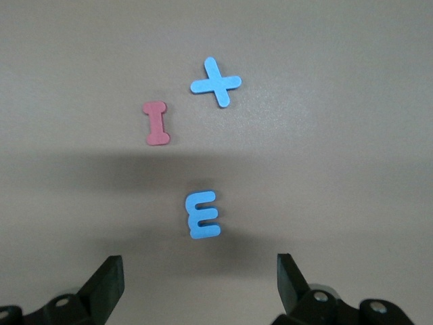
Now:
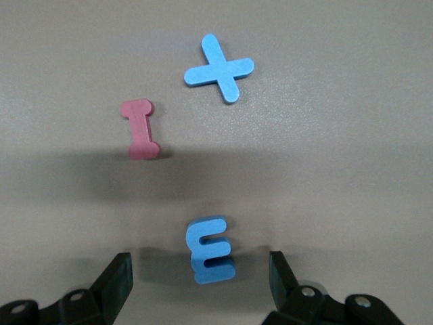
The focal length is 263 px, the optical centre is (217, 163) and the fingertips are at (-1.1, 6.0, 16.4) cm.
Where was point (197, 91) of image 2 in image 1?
[199, 97]
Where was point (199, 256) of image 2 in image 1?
[195, 218]
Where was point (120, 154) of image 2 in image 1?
[139, 141]
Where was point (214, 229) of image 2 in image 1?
[207, 199]
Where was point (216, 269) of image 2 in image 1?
[206, 228]
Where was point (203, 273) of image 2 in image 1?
[196, 231]
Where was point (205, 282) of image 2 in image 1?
[198, 237]
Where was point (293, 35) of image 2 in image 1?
[271, 60]
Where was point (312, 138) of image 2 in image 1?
[281, 136]
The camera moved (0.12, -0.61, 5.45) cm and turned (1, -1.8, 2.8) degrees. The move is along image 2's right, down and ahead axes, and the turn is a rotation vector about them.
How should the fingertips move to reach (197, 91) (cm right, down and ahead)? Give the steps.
In image 1: (199, 97)
Lens distortion: small
Without the rotation = (199, 97) rotated by (-1, 1.8, -2.8) degrees = (204, 103)
Disparity in y = 103 − 91 = 12 px
Pixels from centre = 103 − 163 = -60 px
Depth = (focal length × move down − pixels from centre × move ahead) ÷ disparity = (263 × (-0.61) − (-60) × 5.45) ÷ 12 = (-160.43 − (-327)) ÷ 12 = 166.57 ÷ 12 = 13.9 cm
Right of the camera = (x − centre x) × depth ÷ focal length = (197 − 217) × 13.9 ÷ 263 = -1.1 cm
Down from the camera = (y − centre y) × depth ÷ focal length = (91 − 163) × 13.9 ÷ 263 = -3.8 cm
Offset = (right, down, depth) − fingertips = (-1.1, -3.8, 13.9) − (-1.1, 6.0, 16.4) = (0.0, -9.8, -2.5) cm
Between the fingers? no
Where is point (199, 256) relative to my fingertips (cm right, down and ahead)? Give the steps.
In image 1: (195, 218)
Lens distortion: small
Without the rotation = (195, 218) rotated by (-1, 1.8, -2.8) degrees = (206, 224)
Disparity in y = 224 − 256 = -32 px
Pixels from centre = 224 − 163 = 61 px
Depth = (focal length × move down − pixels from centre × move ahead) ÷ disparity = (263 × (-0.61) − 61 × 5.45) ÷ (-32) = (-160.43 − 332.45) ÷ (-32) = -492.88 ÷ (-32) = 15.4 cm
Right of the camera = (x − centre x) × depth ÷ focal length = (199 − 217) × 15.4 ÷ 263 = -1.1 cm
Down from the camera = (y − centre y) × depth ÷ focal length = (256 − 163) × 15.4 ÷ 263 = 5.4 cm
Offset = (right, down, depth) − fingertips = (-1.1, 5.4, 15.4) − (-1.1, 6.0, 16.4) = (0.0, -0.6, -1.0) cm
Between the fingers? yes
